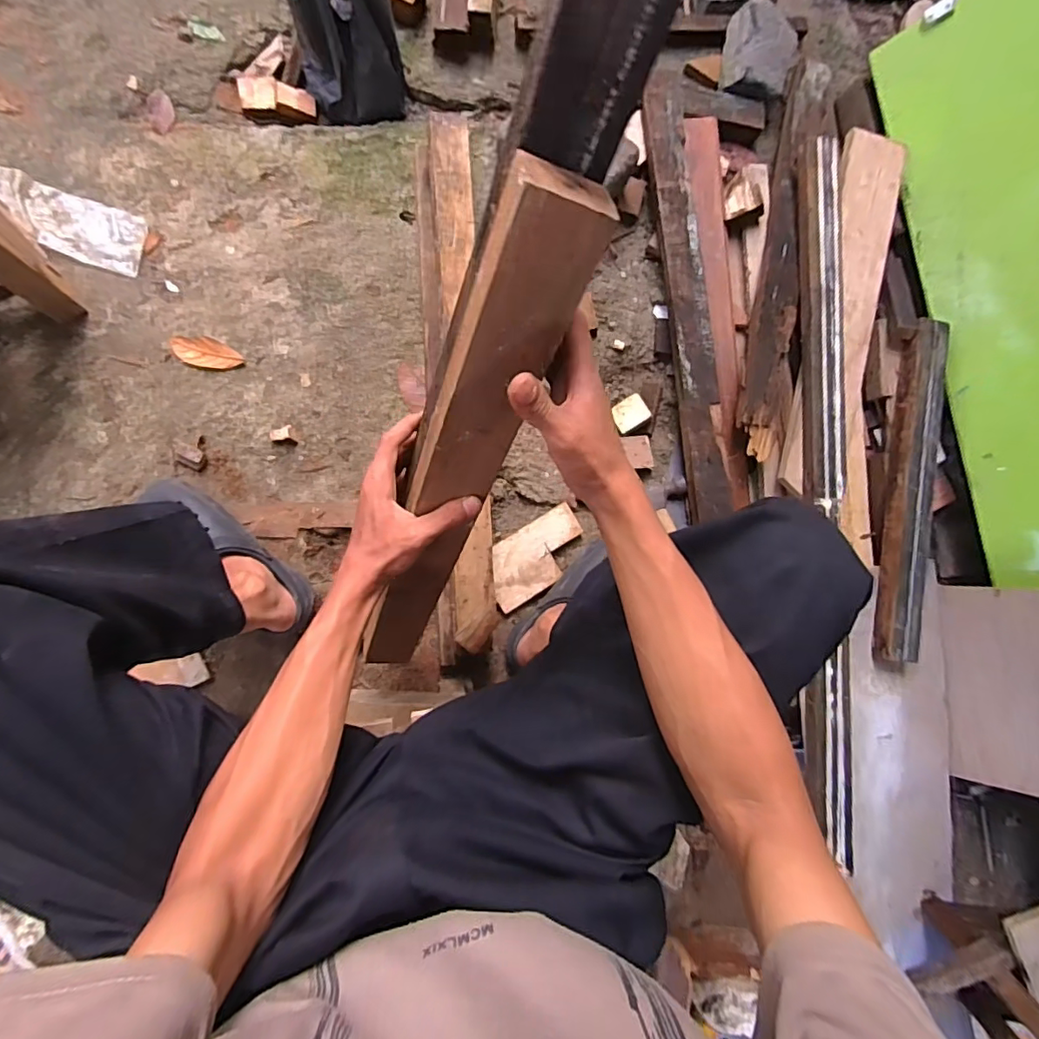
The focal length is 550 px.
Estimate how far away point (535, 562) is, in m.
0.869
